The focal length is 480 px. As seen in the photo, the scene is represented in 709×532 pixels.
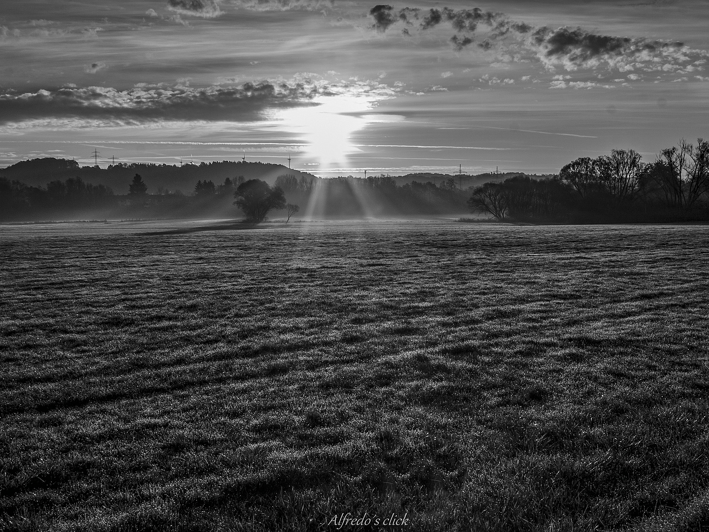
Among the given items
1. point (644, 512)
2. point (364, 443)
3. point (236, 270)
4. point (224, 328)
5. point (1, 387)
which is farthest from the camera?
point (236, 270)

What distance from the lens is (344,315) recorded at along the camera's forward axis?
1508 centimetres

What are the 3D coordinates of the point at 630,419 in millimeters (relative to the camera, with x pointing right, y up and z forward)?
(4174, -2317, 7131)

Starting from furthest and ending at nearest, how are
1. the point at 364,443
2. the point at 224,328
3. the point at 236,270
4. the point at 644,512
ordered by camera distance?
the point at 236,270 → the point at 224,328 → the point at 364,443 → the point at 644,512

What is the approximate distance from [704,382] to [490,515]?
6110 millimetres

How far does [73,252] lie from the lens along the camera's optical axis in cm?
3378

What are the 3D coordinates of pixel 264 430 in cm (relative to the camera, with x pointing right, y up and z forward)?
(-135, -247, 722)

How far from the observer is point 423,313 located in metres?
15.1

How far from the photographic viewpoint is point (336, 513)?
5.19 meters

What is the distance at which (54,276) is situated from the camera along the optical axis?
77.9 feet

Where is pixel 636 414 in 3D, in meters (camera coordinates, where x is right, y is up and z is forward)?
(4.36, -2.29, 7.31)

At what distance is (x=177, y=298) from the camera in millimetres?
18098

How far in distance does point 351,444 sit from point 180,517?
2.32 meters

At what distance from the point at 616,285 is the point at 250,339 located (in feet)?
47.9

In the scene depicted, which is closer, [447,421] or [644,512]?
[644,512]

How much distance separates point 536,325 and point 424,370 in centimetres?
498

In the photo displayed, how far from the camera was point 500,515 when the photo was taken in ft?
16.5

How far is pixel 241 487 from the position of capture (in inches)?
224

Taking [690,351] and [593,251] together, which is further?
[593,251]

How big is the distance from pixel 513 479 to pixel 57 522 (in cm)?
503

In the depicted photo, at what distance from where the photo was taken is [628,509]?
5.06m

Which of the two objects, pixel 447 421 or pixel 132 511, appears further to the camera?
pixel 447 421

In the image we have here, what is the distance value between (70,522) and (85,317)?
1153cm
